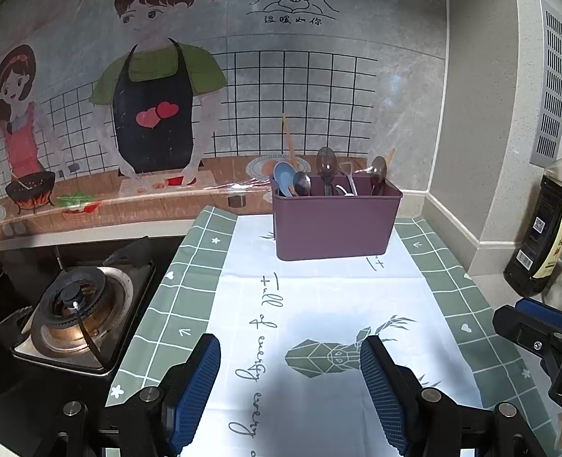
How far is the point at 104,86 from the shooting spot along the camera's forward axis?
40.9 centimetres

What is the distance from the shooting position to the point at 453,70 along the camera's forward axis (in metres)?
0.391

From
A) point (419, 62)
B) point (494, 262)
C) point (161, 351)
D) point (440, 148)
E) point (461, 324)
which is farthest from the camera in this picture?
point (440, 148)

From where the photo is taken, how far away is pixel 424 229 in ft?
1.601

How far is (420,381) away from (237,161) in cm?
45.2

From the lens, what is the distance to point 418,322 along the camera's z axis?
305mm

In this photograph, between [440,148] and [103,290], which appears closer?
[103,290]

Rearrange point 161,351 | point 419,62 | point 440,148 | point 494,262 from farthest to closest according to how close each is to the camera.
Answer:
1. point 440,148
2. point 419,62
3. point 494,262
4. point 161,351

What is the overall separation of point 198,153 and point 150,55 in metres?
0.217

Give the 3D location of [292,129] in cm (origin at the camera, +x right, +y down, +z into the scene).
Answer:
(1.9, -17.7, 48.1)

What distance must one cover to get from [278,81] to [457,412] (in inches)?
19.36

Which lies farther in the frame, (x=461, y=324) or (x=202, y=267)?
(x=202, y=267)

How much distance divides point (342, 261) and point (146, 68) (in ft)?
1.577

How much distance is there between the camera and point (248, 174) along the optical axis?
20.48 inches

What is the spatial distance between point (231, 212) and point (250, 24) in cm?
35.7

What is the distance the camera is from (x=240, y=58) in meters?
0.413

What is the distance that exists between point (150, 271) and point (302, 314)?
0.228 metres

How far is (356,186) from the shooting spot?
0.447 m

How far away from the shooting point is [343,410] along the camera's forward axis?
21.3 centimetres

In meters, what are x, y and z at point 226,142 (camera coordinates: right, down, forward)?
(-0.099, -0.157, 0.487)

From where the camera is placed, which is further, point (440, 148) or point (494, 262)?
point (440, 148)

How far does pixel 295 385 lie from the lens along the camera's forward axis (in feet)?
0.787

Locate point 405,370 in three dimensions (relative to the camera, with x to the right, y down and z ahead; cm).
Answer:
(4.4, 4.9, 8.2)
